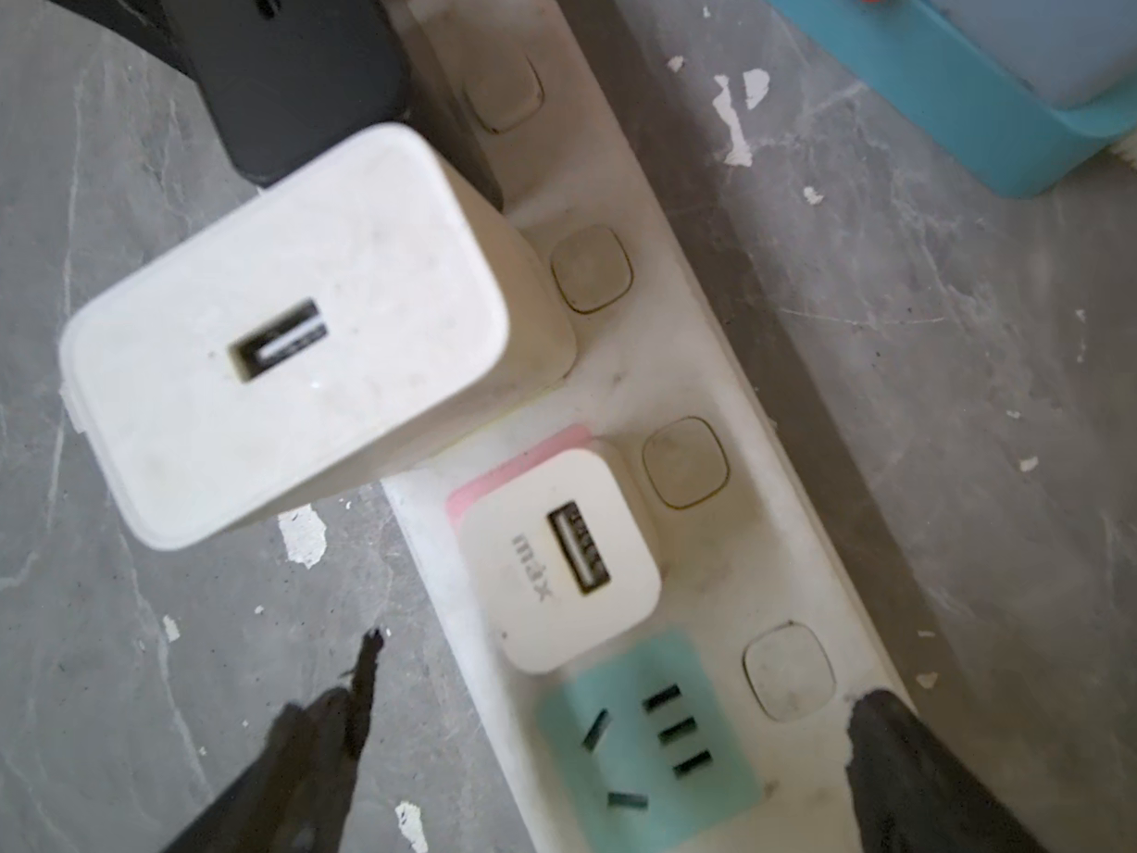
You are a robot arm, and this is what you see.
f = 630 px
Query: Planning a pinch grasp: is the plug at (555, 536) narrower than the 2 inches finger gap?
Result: Yes
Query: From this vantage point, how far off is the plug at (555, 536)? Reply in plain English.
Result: The range from the camera to the plug at (555, 536) is 3.7 inches.
